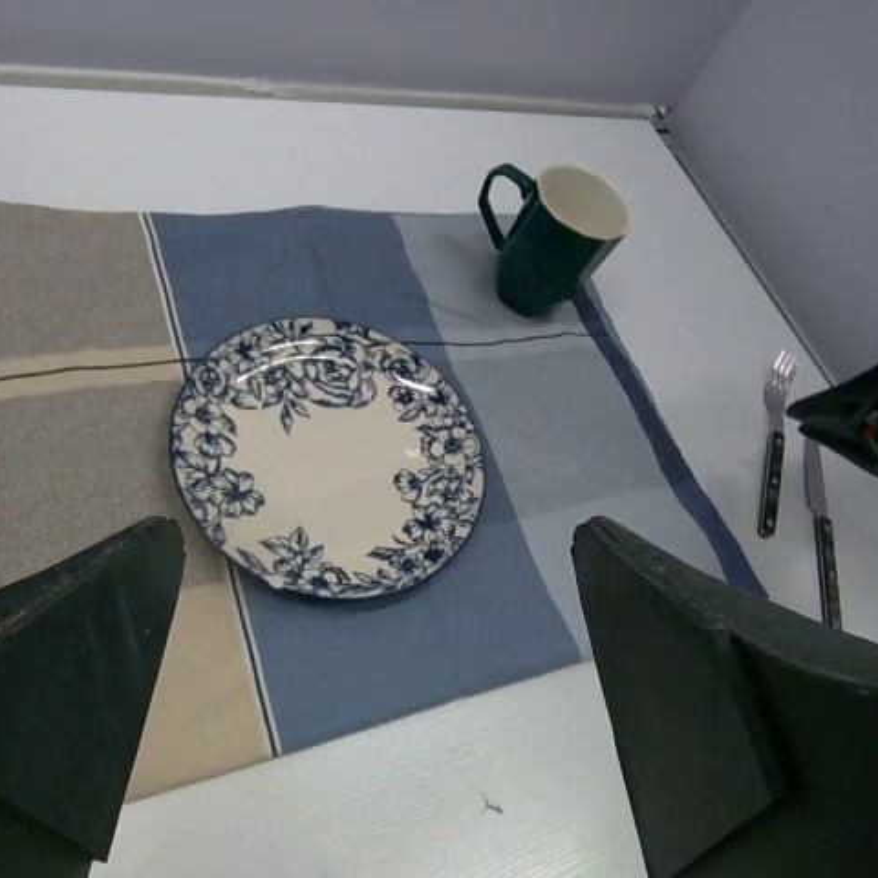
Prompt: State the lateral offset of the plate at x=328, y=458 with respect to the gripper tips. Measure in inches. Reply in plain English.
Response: Roughly 1.8 inches left for the plate at x=328, y=458.

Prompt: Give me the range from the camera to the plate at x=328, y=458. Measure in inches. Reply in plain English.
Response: It's 19.5 inches away.

